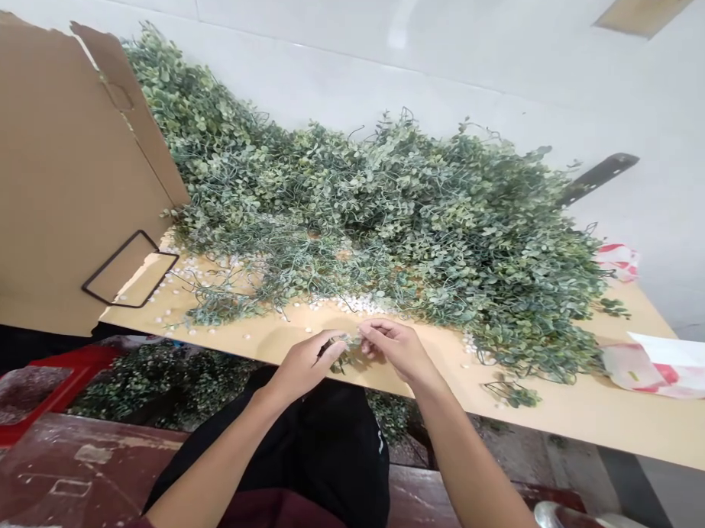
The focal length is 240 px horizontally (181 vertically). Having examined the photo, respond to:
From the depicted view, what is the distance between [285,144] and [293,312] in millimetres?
493

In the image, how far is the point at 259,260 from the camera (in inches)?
18.57

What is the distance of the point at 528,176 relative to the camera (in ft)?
1.739

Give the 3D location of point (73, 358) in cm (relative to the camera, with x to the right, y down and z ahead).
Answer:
(-110.1, 49.9, 79.2)

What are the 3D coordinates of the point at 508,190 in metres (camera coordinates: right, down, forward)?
(0.299, -0.191, 0.530)

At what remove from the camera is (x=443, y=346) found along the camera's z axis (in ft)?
1.562

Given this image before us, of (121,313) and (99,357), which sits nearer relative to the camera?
(121,313)

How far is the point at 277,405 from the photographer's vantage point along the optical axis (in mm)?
294

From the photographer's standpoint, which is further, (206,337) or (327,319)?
(327,319)

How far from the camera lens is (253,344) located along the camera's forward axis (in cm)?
36.9

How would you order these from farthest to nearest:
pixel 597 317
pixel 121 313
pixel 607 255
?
1. pixel 607 255
2. pixel 597 317
3. pixel 121 313

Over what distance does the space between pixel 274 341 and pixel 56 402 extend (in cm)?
94.0

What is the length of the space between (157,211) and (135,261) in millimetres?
127

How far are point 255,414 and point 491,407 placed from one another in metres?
0.369

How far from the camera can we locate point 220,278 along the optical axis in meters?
0.427

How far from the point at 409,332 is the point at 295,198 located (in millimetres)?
426

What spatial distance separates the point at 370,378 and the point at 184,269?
41.4cm

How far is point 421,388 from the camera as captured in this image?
0.339m

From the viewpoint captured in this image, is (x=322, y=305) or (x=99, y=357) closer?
(x=322, y=305)

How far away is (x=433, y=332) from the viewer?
492 mm

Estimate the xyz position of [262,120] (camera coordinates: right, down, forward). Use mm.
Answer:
(-206, -430, 526)

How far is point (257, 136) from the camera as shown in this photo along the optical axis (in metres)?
0.520

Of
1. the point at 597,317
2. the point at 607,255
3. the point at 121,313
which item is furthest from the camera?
the point at 607,255
